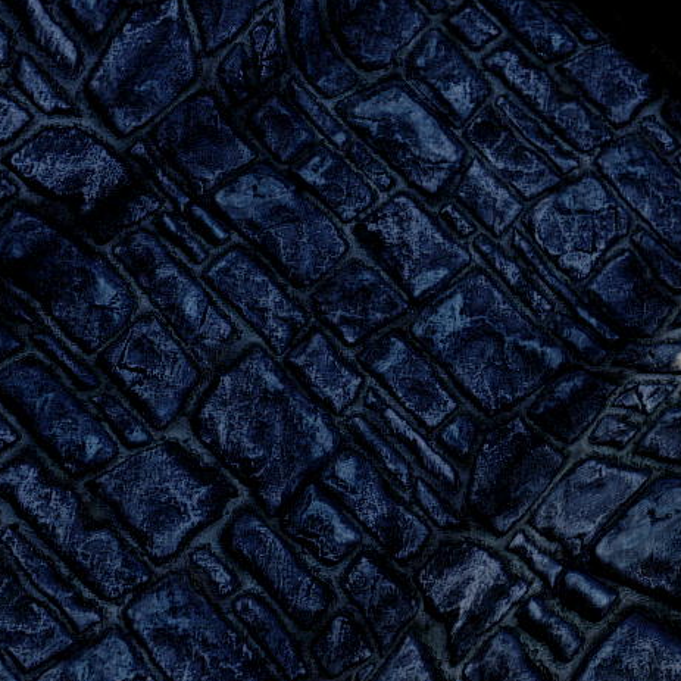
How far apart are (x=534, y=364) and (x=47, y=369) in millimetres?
2909

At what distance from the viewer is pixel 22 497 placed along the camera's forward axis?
2.81 metres

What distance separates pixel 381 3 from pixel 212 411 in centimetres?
295

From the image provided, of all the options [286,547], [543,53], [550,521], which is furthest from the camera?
[543,53]

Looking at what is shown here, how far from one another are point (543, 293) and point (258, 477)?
2.11 m

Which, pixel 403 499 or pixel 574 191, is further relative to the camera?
pixel 574 191

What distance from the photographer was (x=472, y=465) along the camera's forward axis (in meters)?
2.79

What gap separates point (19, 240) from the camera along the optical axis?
9.33 ft

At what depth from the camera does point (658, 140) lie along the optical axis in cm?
309

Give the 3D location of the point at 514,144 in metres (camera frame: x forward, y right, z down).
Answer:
(3.10, 1.19, -1.34)

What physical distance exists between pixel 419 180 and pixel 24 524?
307cm

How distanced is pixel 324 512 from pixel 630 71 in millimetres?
3677

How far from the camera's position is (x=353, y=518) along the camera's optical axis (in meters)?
2.76

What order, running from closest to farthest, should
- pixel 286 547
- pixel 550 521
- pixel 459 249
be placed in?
pixel 550 521, pixel 286 547, pixel 459 249

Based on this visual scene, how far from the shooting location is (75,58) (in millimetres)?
2208

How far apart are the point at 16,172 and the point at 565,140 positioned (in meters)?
3.23

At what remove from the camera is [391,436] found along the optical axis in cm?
283

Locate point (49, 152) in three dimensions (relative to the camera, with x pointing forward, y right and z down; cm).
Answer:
(251, -143, -94)

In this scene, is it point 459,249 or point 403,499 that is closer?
point 403,499

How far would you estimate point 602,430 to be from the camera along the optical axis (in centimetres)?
235

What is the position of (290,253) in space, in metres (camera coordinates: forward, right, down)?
(3.00, -0.30, -0.55)

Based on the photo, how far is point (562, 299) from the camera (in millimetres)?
2935
